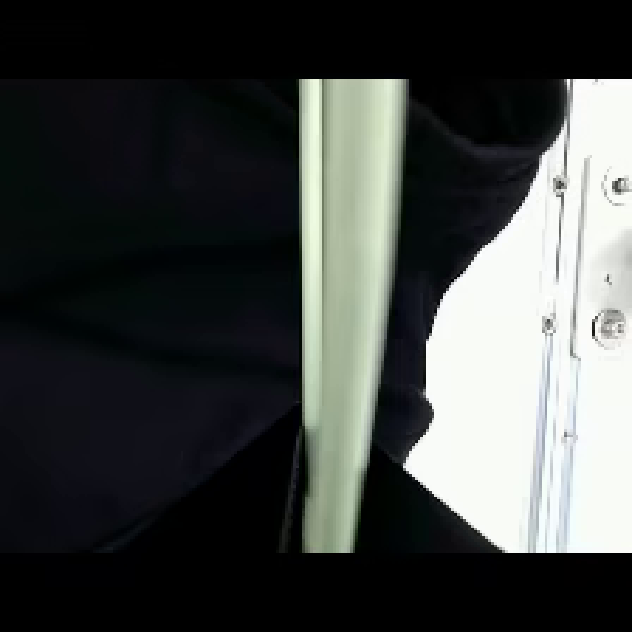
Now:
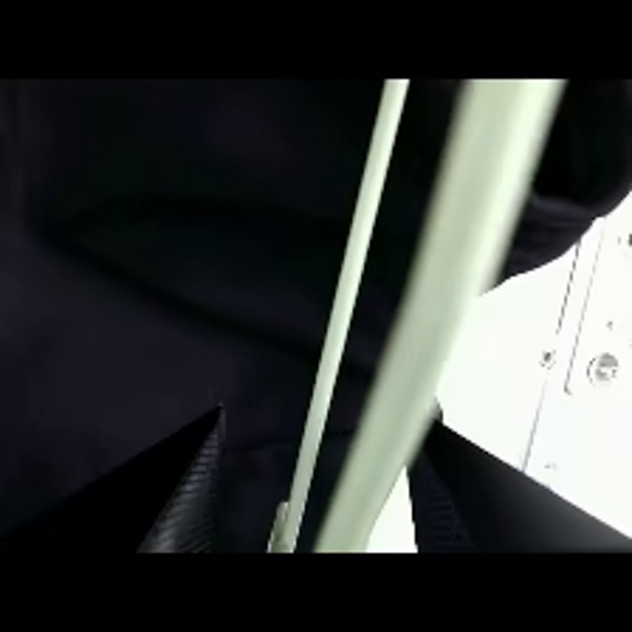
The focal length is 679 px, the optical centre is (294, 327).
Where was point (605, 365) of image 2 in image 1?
[610, 321]
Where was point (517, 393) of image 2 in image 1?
[520, 366]
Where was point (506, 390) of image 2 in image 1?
[508, 366]
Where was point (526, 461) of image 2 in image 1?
[542, 433]
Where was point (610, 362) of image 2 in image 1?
[616, 317]
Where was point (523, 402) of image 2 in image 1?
[528, 374]
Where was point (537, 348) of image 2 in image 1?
[533, 317]
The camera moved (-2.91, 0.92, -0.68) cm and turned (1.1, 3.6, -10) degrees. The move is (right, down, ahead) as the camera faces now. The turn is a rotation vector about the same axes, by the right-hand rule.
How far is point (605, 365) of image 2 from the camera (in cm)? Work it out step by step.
Match in image 1: (610, 321)
Lens distortion: small
Without the rotation = (610, 321) rotated by (-1.1, -3.6, 10) degrees = (555, 384)
Shift in x = 555 − 605 = -50 px
Pixels from centre = 555 − 294 = 261 px
Depth = (focal length × move right − pixels from centre × move ahead) ÷ shift = (679 × (-2.91) − 261 × (-0.68)) ÷ (-50) = (-1975.89 − (-177.48)) ÷ (-50) = -1798.41 ÷ (-50) = 36.0 cm
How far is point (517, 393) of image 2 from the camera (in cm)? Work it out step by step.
Match in image 1: (520, 366)
Lens distortion: small
Without the rotation = (520, 366) rotated by (-1.1, -3.6, 10) degrees = (463, 413)
Shift in x = 463 − 517 = -54 px
Pixels from centre = 463 − 294 = 169 px
Depth = (focal length × move right − pixels from centre × move ahead) ÷ shift = (679 × (-2.91) − 169 × (-0.68)) ÷ (-54) = (-1975.89 − (-114.92)) ÷ (-54) = -1860.97 ÷ (-54) = 34.5 cm
